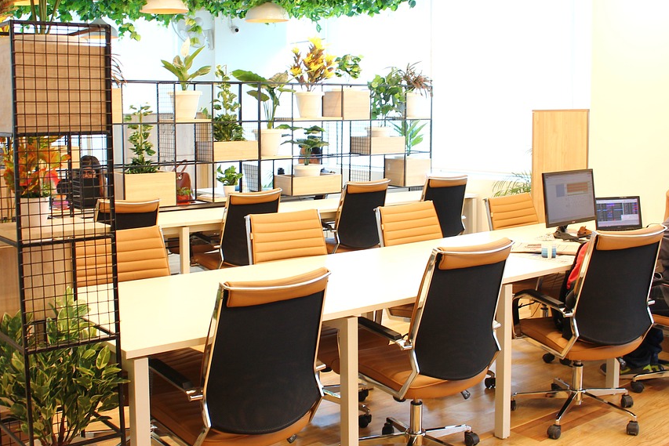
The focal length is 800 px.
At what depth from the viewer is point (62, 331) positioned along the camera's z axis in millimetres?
2570

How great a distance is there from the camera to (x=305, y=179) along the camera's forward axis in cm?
692

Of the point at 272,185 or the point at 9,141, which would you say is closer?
the point at 9,141

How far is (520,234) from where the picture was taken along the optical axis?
5071 millimetres

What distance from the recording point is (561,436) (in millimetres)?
3906

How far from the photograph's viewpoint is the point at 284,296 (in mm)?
2649

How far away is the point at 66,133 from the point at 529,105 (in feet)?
20.9

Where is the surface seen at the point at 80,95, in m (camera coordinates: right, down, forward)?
(-0.79, -0.40, 2.49)

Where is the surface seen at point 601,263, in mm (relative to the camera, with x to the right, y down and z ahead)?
(1210, 184, 3637)

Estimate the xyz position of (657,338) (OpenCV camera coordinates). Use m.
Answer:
(1.84, 0.65, 4.59)

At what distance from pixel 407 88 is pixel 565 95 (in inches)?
61.3

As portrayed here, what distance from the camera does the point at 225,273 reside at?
384 cm

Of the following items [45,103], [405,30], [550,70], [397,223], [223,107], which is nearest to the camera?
[45,103]

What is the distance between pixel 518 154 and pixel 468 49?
132 centimetres

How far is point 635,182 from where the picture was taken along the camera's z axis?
18.0ft

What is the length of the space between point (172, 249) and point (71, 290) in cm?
324

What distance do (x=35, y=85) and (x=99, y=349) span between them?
0.87 metres

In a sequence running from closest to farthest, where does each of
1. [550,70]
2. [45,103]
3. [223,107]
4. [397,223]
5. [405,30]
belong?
1. [45,103]
2. [397,223]
3. [223,107]
4. [550,70]
5. [405,30]

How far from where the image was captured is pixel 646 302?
388 centimetres

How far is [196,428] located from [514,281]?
5.74ft

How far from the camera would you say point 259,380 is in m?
2.73

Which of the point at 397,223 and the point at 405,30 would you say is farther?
the point at 405,30

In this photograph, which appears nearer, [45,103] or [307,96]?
[45,103]
